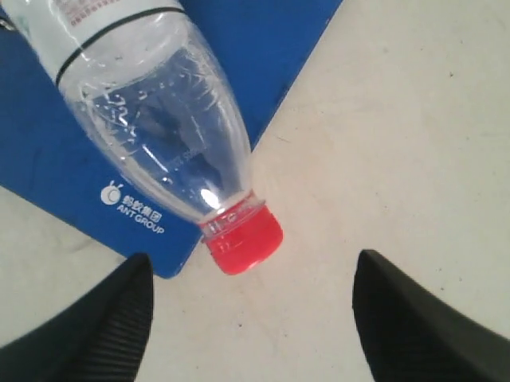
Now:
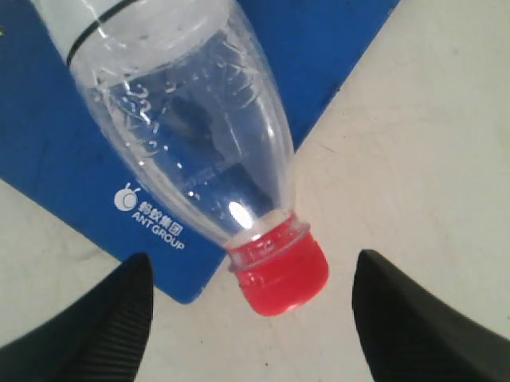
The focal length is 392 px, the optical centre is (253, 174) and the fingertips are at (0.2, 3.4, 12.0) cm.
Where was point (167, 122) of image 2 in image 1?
[142, 125]
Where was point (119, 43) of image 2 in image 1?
[100, 63]
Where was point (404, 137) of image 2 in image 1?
[347, 126]
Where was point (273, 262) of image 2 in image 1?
[236, 230]
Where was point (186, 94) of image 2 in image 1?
[156, 100]
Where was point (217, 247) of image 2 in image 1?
[191, 224]
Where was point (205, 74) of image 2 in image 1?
[170, 83]
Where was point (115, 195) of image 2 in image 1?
[101, 192]
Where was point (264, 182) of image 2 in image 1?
[226, 167]
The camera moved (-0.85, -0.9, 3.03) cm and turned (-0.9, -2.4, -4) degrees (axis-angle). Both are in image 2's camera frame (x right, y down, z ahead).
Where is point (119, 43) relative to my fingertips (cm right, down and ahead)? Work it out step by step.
Match in image 1: (100, 63)
Lens distortion: small
Without the rotation = (100, 63) rotated by (0.9, 2.4, 4) degrees = (126, 48)
Shift in x = 126 - 119 = 7 px, too small to triangulate
Estimated depth ≈ 12.1 cm
Right of the camera = (x - centre x) × depth / focal length = (119 - 253) × 12.1 / 392 = -4.1 cm
Down from the camera = (y - centre y) × depth / focal length = (43 - 174) × 12.1 / 392 = -4.0 cm
Offset = (right, down, depth) - fingertips = (-4.1, -4.0, 12.1) - (0.2, 3.4, 12.0) = (-4.3, -7.4, 0.1) cm
Between the fingers? no
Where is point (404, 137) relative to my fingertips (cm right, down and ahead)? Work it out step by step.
Match in image 1: (347, 126)
Lens distortion: small
Without the rotation = (347, 126) rotated by (0.9, 2.4, 4) degrees = (368, 127)
Shift in x = 368 - 404 = -36 px
Pixels from centre = 368 - 253 = 115 px
Depth = (focal length × move right - pixels from centre × move ahead) / shift = (392 × (-0.85) - 115 × 3.03) / (-36) = (-333.2 - 348.45) / (-36) = -681.65 / (-36) = 18.9 cm
Right of the camera = (x - centre x) × depth / focal length = (404 - 253) × 18.9 / 392 = 7.3 cm
Down from the camera = (y - centre y) × depth / focal length = (137 - 174) × 18.9 / 392 = -1.8 cm
Offset = (right, down, depth) - fingertips = (7.3, -1.8, 18.9) - (0.2, 3.4, 12.0) = (7.1, -5.2, 6.9) cm
Between the fingers? no
